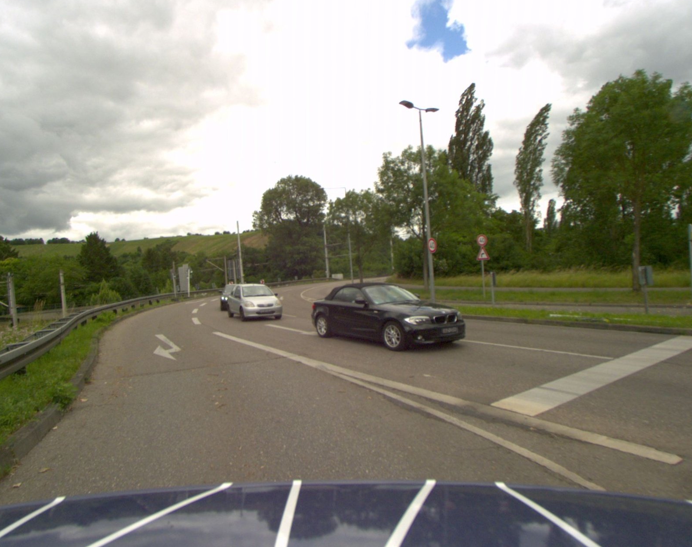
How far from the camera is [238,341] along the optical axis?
10.7m

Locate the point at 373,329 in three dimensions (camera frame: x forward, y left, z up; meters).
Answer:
(8.58, -0.54, -1.20)

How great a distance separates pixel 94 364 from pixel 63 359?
2.10ft

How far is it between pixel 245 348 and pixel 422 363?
441cm

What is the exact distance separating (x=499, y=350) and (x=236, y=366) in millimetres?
5523

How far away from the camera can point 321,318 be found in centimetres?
1022

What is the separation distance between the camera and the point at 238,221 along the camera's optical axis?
208 ft

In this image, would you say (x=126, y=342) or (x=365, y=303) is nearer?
(x=365, y=303)

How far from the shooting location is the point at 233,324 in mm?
15234

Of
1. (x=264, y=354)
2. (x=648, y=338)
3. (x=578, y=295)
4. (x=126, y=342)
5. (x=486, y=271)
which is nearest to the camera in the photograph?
(x=264, y=354)

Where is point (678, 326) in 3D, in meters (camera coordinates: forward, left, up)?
(9.99, -7.47, -1.23)

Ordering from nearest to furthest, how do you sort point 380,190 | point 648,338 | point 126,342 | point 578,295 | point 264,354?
point 264,354 < point 648,338 < point 126,342 < point 578,295 < point 380,190

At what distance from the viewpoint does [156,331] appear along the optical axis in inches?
550

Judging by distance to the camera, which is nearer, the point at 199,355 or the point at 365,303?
the point at 199,355

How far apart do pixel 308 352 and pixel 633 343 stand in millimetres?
7106

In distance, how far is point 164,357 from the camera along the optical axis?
8.70 m

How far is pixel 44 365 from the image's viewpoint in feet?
22.5

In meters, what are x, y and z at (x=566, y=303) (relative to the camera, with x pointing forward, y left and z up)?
(18.88, -9.61, -1.33)

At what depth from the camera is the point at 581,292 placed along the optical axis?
2199cm

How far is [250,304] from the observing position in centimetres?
1518

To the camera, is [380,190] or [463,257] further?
[463,257]

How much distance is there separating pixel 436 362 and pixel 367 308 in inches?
115

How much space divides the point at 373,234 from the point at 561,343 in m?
25.9
